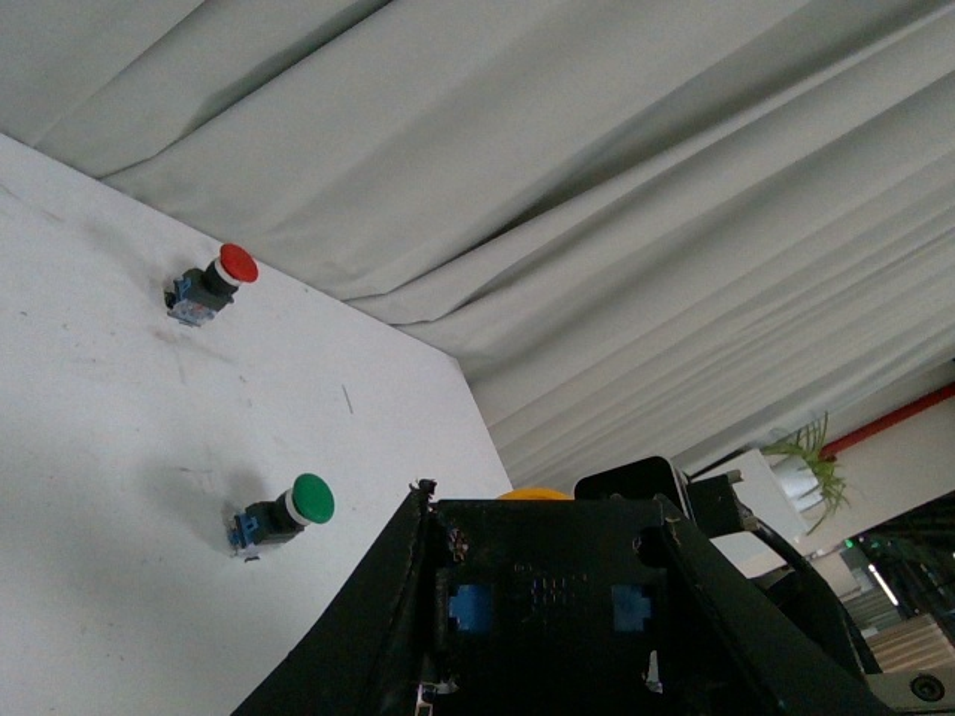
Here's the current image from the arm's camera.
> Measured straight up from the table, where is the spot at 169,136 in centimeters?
8.3cm.
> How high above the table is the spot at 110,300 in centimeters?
0.0cm.
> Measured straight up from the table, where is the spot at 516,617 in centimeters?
29.6cm.
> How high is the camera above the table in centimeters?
33.1cm.
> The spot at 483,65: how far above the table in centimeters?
32.1cm.
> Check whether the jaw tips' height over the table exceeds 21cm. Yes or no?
Yes.
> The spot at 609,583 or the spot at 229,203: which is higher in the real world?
The spot at 609,583.
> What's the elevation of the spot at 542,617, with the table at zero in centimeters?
29.9cm.
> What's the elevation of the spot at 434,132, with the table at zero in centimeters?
24.9cm.
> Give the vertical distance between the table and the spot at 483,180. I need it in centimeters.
25.5cm.
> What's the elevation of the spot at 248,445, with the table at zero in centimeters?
0.0cm.
